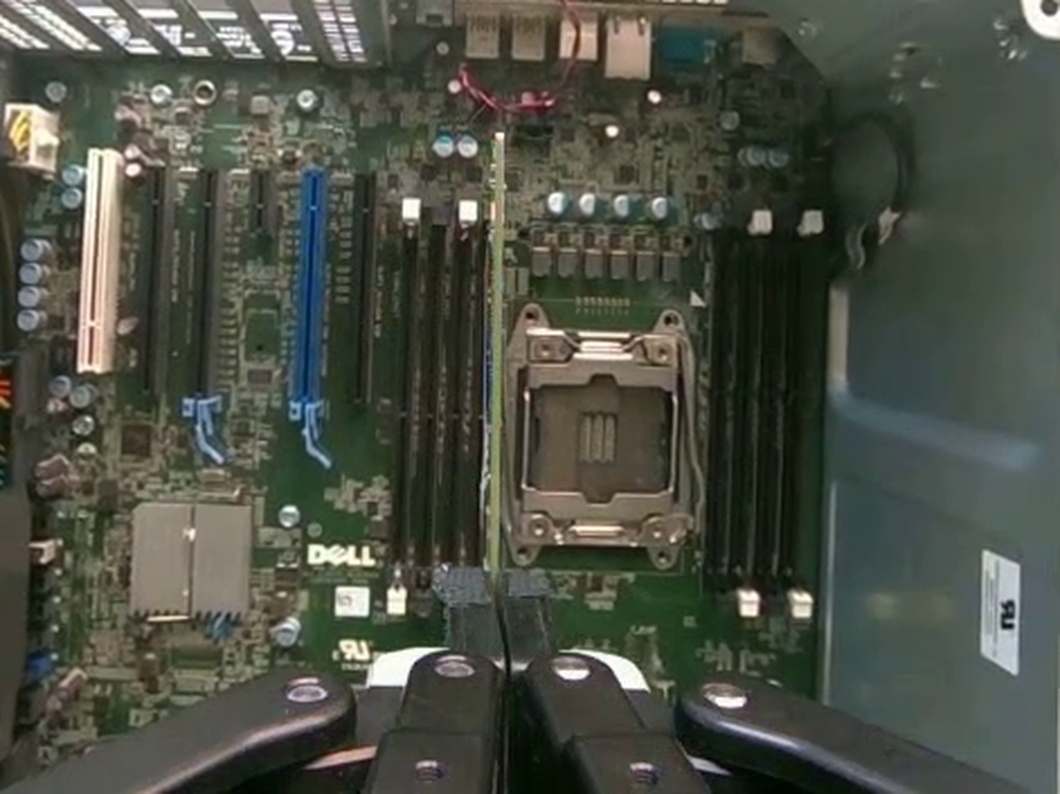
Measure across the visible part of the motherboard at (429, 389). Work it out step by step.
Actual size ≈ 30.3 cm
Edges: (53, 409), (821, 370)
Apparent size = √((821 − 53)² + (409 − 370)²) = 769 px
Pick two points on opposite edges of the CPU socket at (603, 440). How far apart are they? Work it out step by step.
Actual size ≈ 8.4 cm
Edges: (601, 545), (607, 332)
Apparent size = √((607 − 601)² + (545 − 332)²) = 213 px
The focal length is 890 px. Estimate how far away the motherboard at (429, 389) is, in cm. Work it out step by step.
Depth = focal length × actual size ÷ apparent size = 890 × 30.3 ÷ 769 = 35.1 cm
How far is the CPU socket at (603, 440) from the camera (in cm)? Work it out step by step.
Depth = focal length × actual size ÷ apparent size = 890 × 8.4 ÷ 213 = 35.1 cm
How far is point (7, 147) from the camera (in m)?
0.309
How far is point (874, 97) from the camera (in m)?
0.320
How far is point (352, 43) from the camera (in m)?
0.319
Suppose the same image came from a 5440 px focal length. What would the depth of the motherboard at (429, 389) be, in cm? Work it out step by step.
Depth = focal length × actual size ÷ apparent size = 5440 × 30.3 ÷ 769 = 214.3 cm
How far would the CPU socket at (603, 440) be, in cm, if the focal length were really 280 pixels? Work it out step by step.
Depth = focal length × actual size ÷ apparent size = 280 × 8.4 ÷ 213 = 11.0 cm
